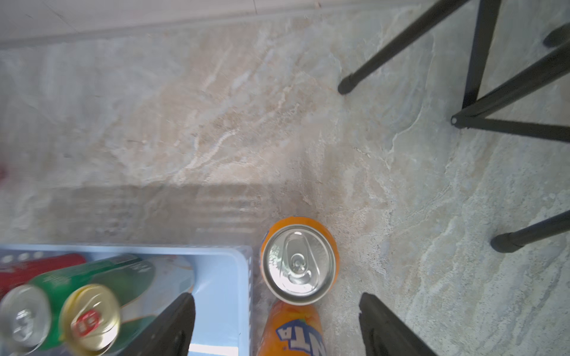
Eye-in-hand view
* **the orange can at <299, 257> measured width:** 6.0 cm
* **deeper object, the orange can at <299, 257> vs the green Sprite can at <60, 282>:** The green Sprite can
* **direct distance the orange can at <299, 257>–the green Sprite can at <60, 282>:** 22.7 cm
